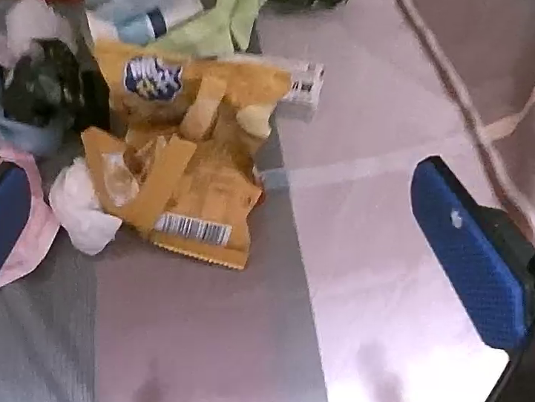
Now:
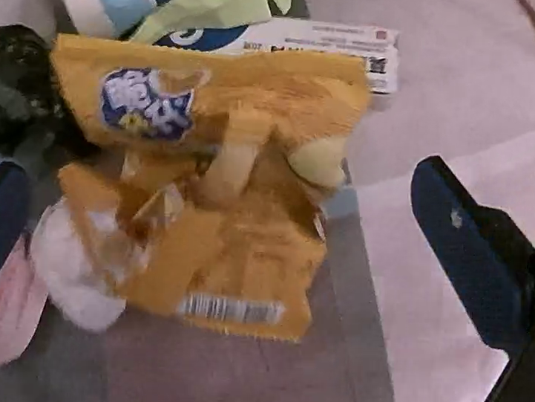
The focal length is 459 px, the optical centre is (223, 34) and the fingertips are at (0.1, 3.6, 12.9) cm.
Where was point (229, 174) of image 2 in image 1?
[199, 116]
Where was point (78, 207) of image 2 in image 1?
[95, 153]
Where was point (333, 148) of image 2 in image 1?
[263, 111]
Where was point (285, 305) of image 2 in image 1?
[232, 226]
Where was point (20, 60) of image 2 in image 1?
[58, 62]
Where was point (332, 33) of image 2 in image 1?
[276, 62]
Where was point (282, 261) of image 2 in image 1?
[230, 194]
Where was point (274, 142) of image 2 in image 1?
[227, 104]
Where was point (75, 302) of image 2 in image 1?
[84, 222]
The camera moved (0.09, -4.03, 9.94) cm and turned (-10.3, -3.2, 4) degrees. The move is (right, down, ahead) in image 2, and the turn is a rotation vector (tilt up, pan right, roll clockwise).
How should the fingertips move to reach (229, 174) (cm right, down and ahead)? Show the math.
In image 1: (199, 116)
Lens distortion: small
Without the rotation = (199, 116) rotated by (10.3, 3.2, -4) degrees = (228, 33)
Shift in y = 33 - 174 = -141 px
Pixels from centre = 33 - 34 = -1 px
Depth = (focal length * move down - pixels from centre * move ahead) / shift = (459 * (-4.03) - (-1) * 9.94) / (-141) = (-1849.77 - (-9.94)) / (-141) = -1839.83 / (-141) = 13.0 cm
Right of the camera = (x - centre x) * depth / focal length = (229 - 223) * 13.0 / 459 = 0.2 cm
Down from the camera = (y - centre y) * depth / focal length = (174 - 34) * 13.0 / 459 = 4.0 cm
Offset = (right, down, depth) - fingertips = (0.2, 4.0, 13.0) - (0.1, 3.6, 12.9) = (0.1, 0.4, 0.1) cm
Would closing now pinch that exact spot? yes
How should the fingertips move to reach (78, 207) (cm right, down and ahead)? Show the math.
In image 1: (95, 153)
Lens distortion: large, but it mostly cancels out here
Without the rotation = (95, 153) rotated by (10.3, 3.2, -4) degrees = (131, 74)
Shift in y = 74 - 207 = -133 px
Pixels from centre = 74 - 34 = 40 px
Depth = (focal length * move down - pixels from centre * move ahead) / shift = (459 * (-4.03) - 40 * 9.94) / (-133) = (-1849.77 - 397.6) / (-133) = -2247.37 / (-133) = 16.9 cm
Right of the camera: about -5.9 cm
Down from the camera: about 7.0 cm
Offset = (right, down, depth) - fingertips = (-5.9, 7.0, 16.9) - (0.1, 3.6, 12.9) = (-6.0, 3.4, 4.0) cm
Would closing now pinch that exact spot? no
